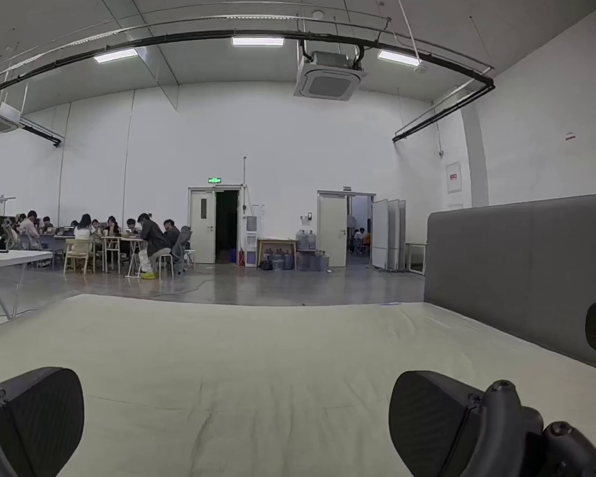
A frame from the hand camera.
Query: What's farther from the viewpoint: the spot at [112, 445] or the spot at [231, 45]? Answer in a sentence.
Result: It would be the spot at [231, 45].
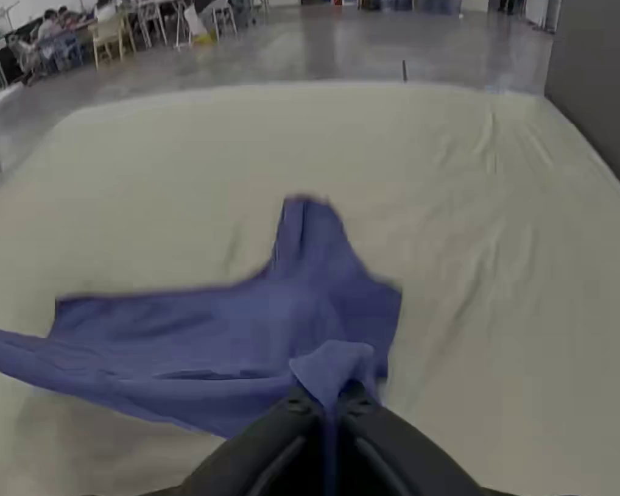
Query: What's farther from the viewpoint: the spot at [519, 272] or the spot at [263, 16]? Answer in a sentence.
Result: It would be the spot at [263, 16].
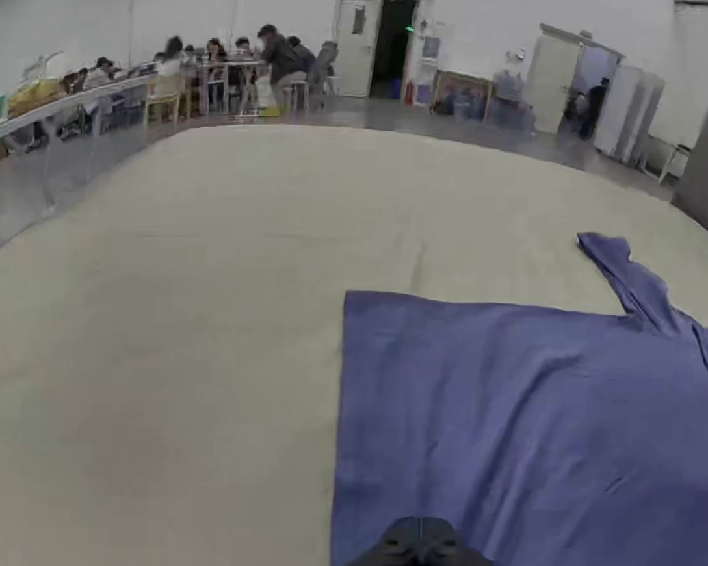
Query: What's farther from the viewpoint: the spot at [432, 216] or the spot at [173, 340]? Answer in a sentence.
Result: It would be the spot at [432, 216].
